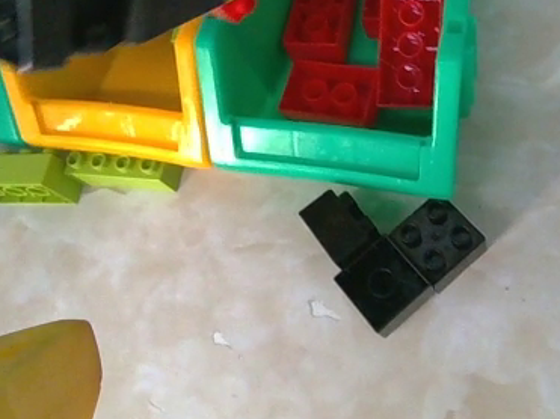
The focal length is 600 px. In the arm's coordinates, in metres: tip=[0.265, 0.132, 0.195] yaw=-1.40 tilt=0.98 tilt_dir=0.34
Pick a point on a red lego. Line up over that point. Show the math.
Red lego: pixel (412, 5)
Spot straight below the gripper: (458, 412)
Offset right in the image ≈ -0.001 m
Offset up in the image ≈ 0.185 m
Image right, in the arm's axes = (cos(yaw), sin(yaw)) = (cos(-1.40), sin(-1.40)) = (0.170, -0.985)
Image up, in the arm's axes = (-sin(yaw), cos(yaw)) = (0.985, 0.170)
Move = offset right × image right + offset up × image up = -0.001 × (0.170, -0.985) + 0.185 × (0.985, 0.170) = (0.182, 0.032) m
Target = tip + move = (0.265, 0.132) + (0.182, 0.032) = (0.447, 0.164) m
Length of the move = √(0.182² + 0.032²) = 0.185 m
Lined up before moving (within 0.02 m)? 0.185 ≥ 0.02, so no
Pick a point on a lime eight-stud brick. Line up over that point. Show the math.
Lime eight-stud brick: pixel (100, 171)
Spot straight below the gripper: (458, 412)
Offset right in the image ≈ -0.184 m
Offset up in the image ≈ 0.124 m
Image right, in the arm's axes = (cos(yaw), sin(yaw)) = (cos(-1.40), sin(-1.40)) = (0.170, -0.985)
Image up, in the arm's axes = (-sin(yaw), cos(yaw)) = (0.985, 0.170)
Move = offset right × image right + offset up × image up = -0.184 × (0.170, -0.985) + 0.124 × (0.985, 0.170) = (0.091, 0.202) m
Target = tip + move = (0.265, 0.132) + (0.091, 0.202) = (0.356, 0.334) m
Length of the move = √(0.091² + 0.202²) = 0.222 m
Lined up before moving (within 0.02 m)? 0.222 ≥ 0.02, so no
